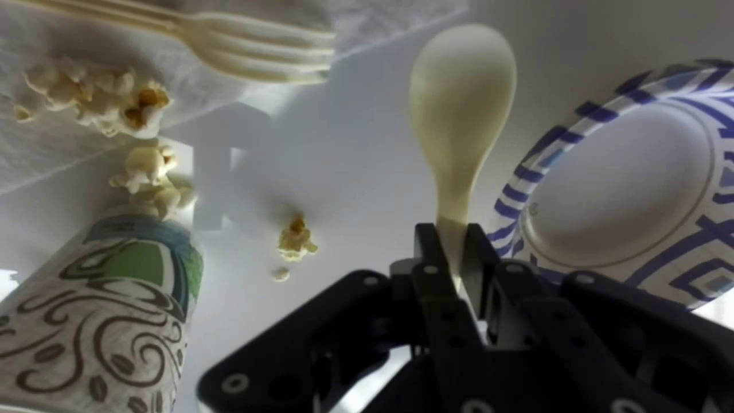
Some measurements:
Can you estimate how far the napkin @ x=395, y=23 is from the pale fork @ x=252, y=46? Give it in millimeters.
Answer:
Approximately 58 mm
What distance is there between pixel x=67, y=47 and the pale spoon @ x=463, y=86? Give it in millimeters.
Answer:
Approximately 154 mm
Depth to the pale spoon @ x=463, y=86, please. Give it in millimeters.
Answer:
Approximately 139 mm
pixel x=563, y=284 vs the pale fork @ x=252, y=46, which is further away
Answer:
The pale fork @ x=252, y=46
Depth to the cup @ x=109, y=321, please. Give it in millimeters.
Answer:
Approximately 148 mm
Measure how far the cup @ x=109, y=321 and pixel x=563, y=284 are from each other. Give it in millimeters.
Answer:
Approximately 151 mm
